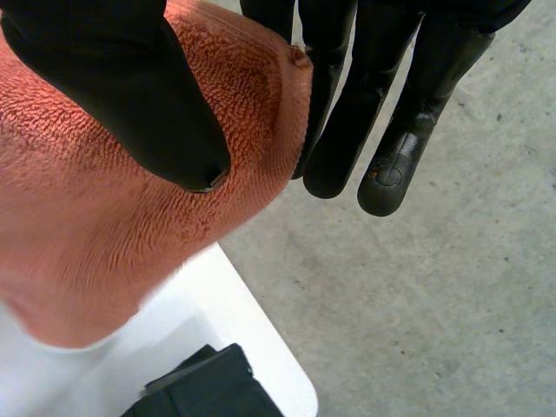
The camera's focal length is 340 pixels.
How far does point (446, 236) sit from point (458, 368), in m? 0.254 metres.
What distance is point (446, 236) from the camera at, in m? 0.628 metres.
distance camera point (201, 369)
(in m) 0.453 metres.
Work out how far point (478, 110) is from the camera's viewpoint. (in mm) 590 millimetres.
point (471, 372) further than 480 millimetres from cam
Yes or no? Yes.
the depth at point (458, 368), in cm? 64.3 centimetres.
